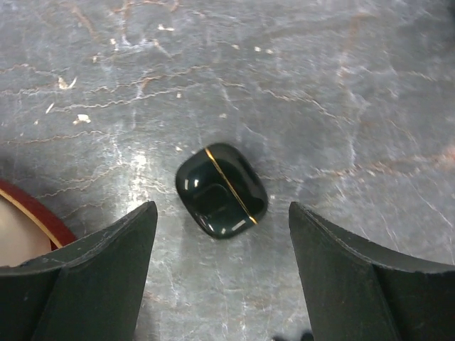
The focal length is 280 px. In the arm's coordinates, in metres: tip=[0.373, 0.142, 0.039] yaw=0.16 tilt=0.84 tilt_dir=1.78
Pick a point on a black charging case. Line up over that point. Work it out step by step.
Black charging case: at (222, 190)
Going straight down, the gripper lands at: (223, 208)
Gap right in the picture ≈ 0.000 m
Gap up in the picture ≈ 0.010 m
Picture right, in the arm's axes = (cos(yaw), sin(yaw)) = (cos(0.16), sin(0.16)) = (0.987, 0.159)
Picture up, in the arm's axes = (-sin(yaw), cos(yaw)) = (-0.159, 0.987)
Move = gap right × picture right + gap up × picture up = 0.000 × (0.987, 0.159) + 0.010 × (-0.159, 0.987) = (-0.002, 0.010) m
Goal = tip + move = (0.373, 0.142) + (-0.002, 0.010) = (0.371, 0.152) m
Distance to move = √((-0.002)² + 0.010²) = 0.010 m
Lined up to begin with (within 0.02 m)? 0.010 < 0.02, so yes
